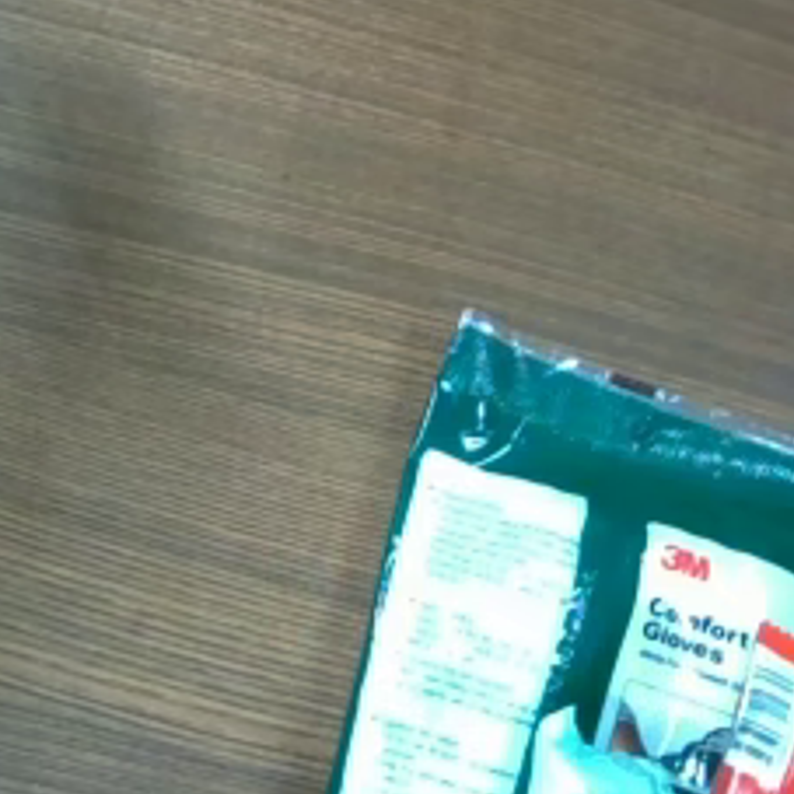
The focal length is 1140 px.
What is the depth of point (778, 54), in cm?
41.6
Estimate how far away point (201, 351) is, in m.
0.35
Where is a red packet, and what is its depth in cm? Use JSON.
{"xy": [771, 788], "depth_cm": 32.8}
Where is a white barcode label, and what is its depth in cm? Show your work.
Location: (771, 711)
Endpoints: (755, 773), (785, 662)
Apparent size = √((785 − 755)² + (773 − 662)²) = 115 px
True size ≈ 3.3 cm
Depth = focal length × true size ÷ apparent size = 1140 × 3.3 ÷ 115 = 32.7 cm
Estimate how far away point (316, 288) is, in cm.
36.6
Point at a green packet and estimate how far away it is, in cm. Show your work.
Location: (617, 519)
Endpoints: (378, 600), (737, 694)
Apparent size = √((737 − 378)² + (694 − 600)²) = 371 px
True size ≈ 11.0 cm
Depth = focal length × true size ÷ apparent size = 1140 × 11.0 ÷ 371 = 33.8 cm
